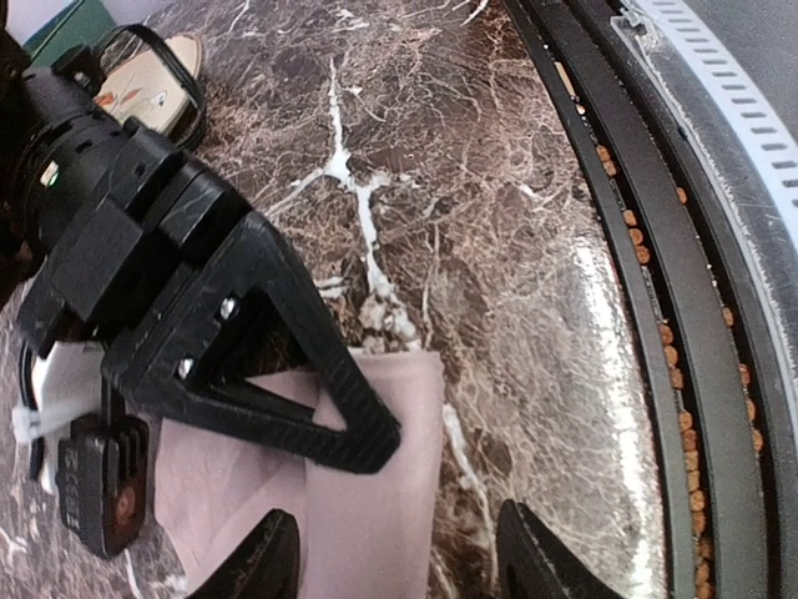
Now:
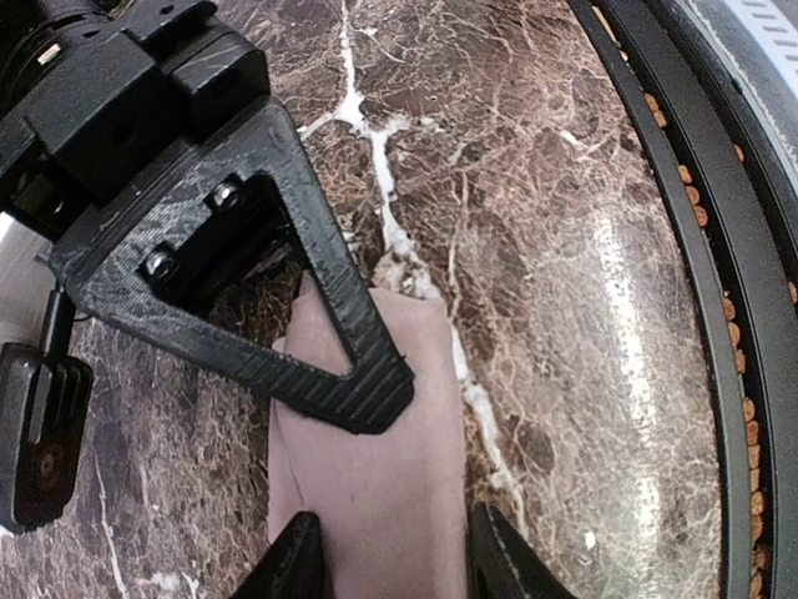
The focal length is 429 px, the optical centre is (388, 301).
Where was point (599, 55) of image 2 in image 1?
[557, 112]
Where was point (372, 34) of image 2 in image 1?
[357, 93]
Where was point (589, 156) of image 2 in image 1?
[543, 207]
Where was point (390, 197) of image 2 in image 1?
[373, 246]
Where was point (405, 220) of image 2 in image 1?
[386, 266]
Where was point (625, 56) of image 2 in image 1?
[581, 110]
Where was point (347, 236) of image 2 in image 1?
[337, 281]
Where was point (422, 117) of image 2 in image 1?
[400, 174]
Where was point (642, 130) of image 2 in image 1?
[592, 180]
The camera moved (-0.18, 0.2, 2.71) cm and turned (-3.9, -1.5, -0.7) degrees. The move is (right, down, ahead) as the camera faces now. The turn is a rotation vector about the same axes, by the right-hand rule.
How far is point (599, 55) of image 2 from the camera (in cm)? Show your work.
In image 1: (557, 112)
Lens distortion: too large to triangulate
Depth by eye: about 14.7 cm
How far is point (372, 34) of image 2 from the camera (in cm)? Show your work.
In image 1: (357, 93)
Lens distortion: too large to triangulate
Depth by eye: about 19.0 cm
